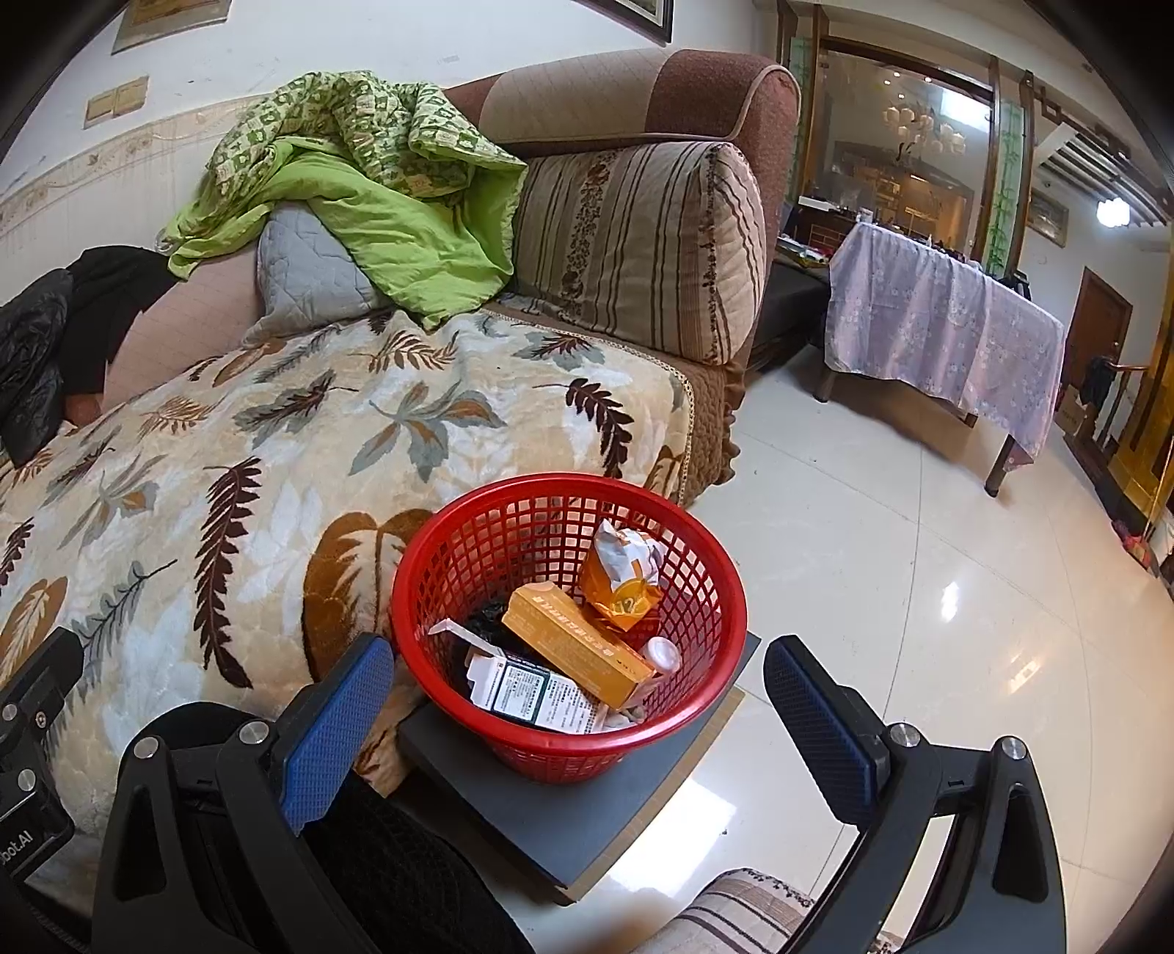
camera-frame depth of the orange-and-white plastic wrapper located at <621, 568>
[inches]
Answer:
Along the camera's viewing axis, the orange-and-white plastic wrapper located at <621, 568> is 11.7 in out.
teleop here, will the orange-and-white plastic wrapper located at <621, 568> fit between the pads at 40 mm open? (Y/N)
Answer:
N
